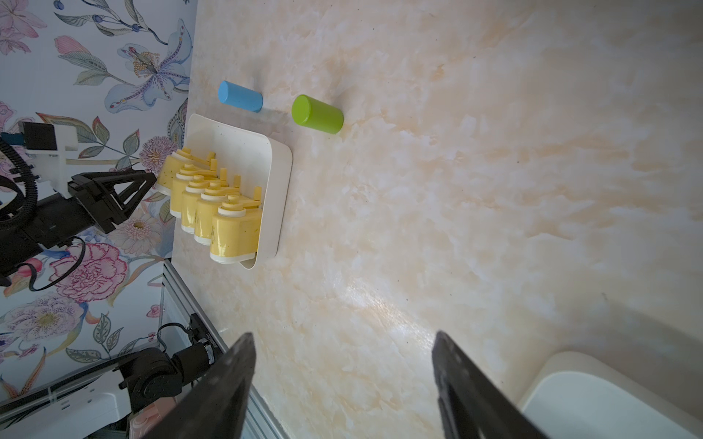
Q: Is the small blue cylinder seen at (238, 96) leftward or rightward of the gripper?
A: Left
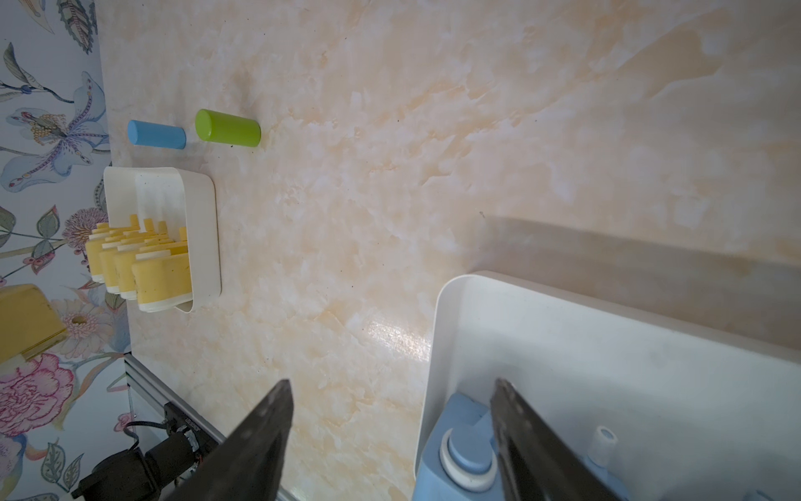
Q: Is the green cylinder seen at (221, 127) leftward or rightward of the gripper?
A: Left
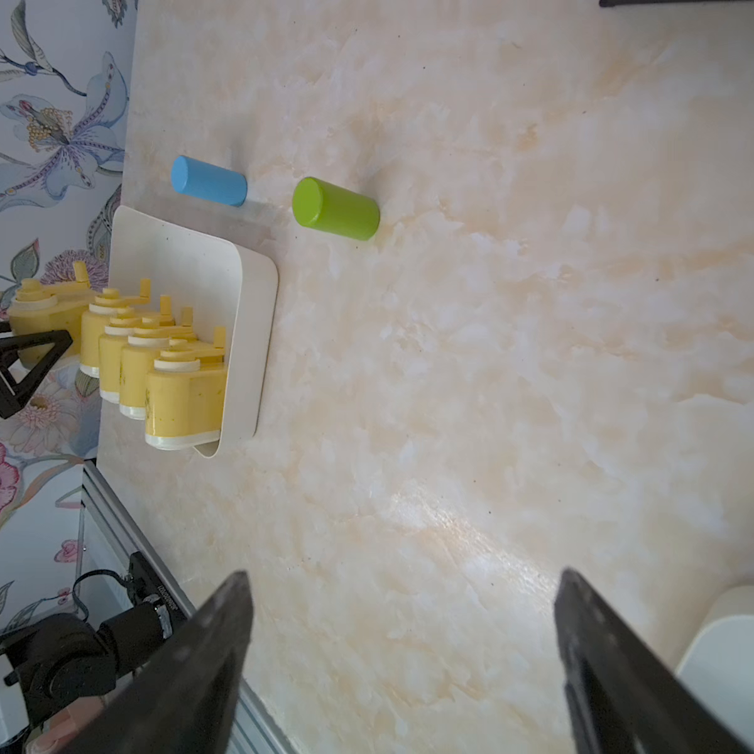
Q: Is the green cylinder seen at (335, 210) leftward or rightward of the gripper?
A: Left
